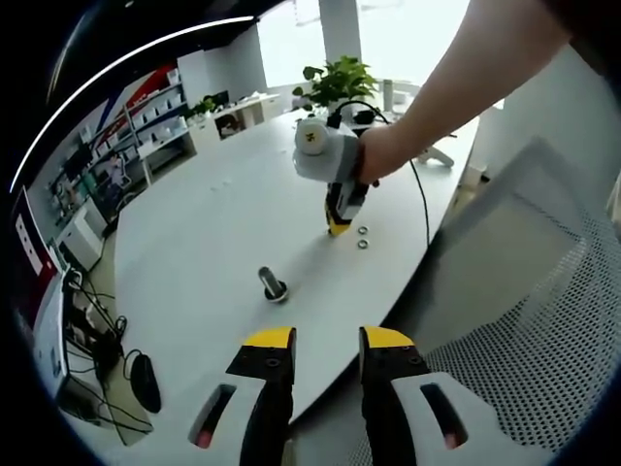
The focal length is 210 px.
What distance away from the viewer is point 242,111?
3157 millimetres

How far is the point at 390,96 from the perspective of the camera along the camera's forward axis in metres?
0.962

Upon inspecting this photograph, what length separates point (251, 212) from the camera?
0.467 meters

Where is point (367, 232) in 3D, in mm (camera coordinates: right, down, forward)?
(80, -8, 379)

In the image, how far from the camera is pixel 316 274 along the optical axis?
0.328 m

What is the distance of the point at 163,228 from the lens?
482 millimetres

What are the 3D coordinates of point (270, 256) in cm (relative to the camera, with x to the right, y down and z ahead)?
(-9.9, 3.7, 36.4)

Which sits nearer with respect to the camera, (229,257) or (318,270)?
(318,270)

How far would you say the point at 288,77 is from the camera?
3.147 m

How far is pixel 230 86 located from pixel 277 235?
606.1 centimetres

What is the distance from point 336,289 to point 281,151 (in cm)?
60.0

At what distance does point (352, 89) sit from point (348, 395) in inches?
42.99

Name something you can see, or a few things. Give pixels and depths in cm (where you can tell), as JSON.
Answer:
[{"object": "stud", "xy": [276, 283], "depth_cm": 27.7}, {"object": "black mouse", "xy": [147, 379]}, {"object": "potted plant", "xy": [339, 81], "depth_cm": 76.8}, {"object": "white mesh chair", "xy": [543, 331]}]

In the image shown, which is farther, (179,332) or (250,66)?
(250,66)

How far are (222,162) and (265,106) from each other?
3106 millimetres

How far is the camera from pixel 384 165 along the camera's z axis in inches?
9.04

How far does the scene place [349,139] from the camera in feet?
0.709

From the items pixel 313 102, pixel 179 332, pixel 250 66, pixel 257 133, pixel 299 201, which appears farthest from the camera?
pixel 250 66
